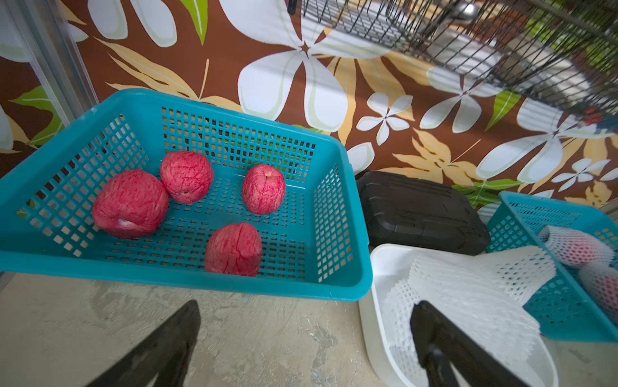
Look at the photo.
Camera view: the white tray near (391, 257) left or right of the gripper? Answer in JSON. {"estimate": "right"}
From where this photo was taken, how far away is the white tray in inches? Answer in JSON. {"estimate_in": 12.9}
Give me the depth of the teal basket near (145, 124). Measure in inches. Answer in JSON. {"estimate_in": 13.1}
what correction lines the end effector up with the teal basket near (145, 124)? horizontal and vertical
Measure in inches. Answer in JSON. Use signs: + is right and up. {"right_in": -9.8, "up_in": 0.9}
